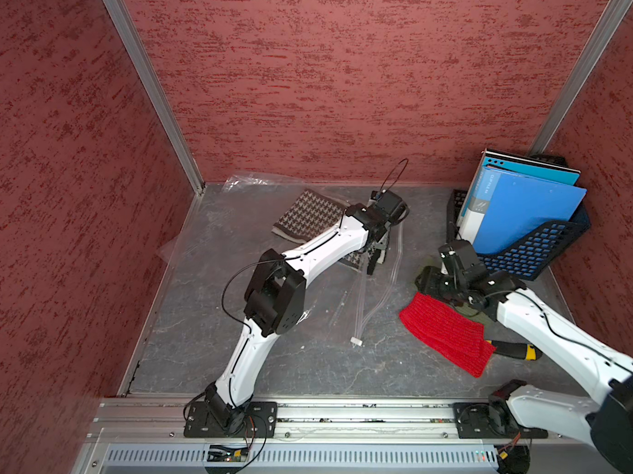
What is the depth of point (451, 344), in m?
0.849
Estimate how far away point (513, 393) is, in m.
0.656
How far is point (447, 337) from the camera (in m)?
0.855
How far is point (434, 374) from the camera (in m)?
0.823
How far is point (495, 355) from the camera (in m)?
0.850
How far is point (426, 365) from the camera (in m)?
0.836
